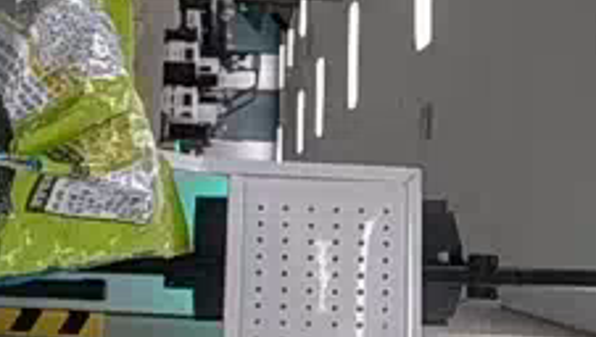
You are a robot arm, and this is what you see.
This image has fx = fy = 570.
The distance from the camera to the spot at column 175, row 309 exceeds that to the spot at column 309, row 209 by 1.6 m.
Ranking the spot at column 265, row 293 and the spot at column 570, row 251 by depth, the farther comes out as the spot at column 570, row 251.
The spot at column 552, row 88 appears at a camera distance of 2.9 m.
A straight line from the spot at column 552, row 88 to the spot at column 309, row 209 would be 2.6 m long.
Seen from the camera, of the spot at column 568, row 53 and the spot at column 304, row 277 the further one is the spot at column 568, row 53.
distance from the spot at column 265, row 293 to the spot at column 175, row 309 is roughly 1.8 m
